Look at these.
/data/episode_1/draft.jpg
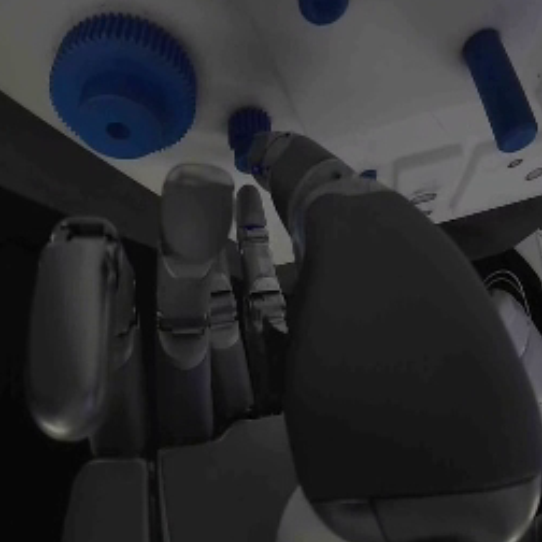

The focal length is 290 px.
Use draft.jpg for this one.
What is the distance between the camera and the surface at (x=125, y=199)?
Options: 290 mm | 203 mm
203 mm
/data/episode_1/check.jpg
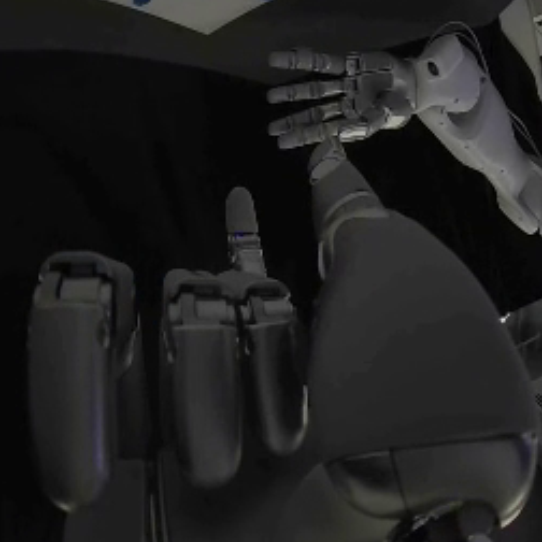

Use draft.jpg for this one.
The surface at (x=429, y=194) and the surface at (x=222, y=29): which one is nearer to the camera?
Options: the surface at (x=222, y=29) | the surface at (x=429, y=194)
the surface at (x=222, y=29)
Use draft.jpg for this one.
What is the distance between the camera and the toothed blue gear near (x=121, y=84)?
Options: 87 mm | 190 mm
87 mm
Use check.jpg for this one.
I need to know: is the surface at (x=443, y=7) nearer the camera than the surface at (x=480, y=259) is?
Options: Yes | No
Yes
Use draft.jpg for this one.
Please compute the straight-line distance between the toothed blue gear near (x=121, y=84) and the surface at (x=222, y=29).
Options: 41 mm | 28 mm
41 mm
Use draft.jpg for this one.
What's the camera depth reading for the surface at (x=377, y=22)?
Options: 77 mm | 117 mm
77 mm
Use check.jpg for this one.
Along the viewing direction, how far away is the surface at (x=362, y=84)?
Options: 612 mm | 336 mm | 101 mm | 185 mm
336 mm
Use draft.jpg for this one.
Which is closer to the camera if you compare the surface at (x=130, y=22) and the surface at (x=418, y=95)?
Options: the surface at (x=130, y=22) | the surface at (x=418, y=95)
the surface at (x=130, y=22)
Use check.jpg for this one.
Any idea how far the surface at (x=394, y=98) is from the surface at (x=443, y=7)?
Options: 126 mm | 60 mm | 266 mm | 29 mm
266 mm
